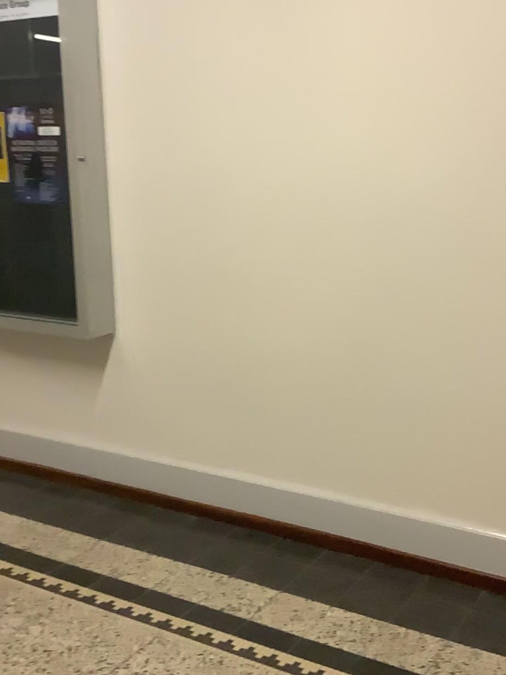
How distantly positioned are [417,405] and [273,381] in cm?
59

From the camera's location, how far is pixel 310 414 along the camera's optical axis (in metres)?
3.33

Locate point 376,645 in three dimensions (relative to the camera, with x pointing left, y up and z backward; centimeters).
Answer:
(-38, -93, -271)

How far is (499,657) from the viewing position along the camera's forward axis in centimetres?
262

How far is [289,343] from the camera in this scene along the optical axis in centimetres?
331

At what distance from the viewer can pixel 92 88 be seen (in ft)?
11.7

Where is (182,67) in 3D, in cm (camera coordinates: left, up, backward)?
(27, 103, -333)

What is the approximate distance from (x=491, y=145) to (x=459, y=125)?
130mm

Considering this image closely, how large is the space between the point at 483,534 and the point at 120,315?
5.62 feet

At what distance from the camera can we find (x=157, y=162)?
3482mm

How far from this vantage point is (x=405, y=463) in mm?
3151

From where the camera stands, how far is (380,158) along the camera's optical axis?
2957 millimetres

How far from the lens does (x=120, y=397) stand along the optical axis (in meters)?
3.85

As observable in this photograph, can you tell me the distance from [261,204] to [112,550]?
4.65 feet

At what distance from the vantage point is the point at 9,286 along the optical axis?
399 centimetres

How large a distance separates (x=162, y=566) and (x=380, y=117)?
1774 mm

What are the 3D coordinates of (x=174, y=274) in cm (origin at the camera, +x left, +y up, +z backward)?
(32, 26, -355)

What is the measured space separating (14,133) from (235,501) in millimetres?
1828
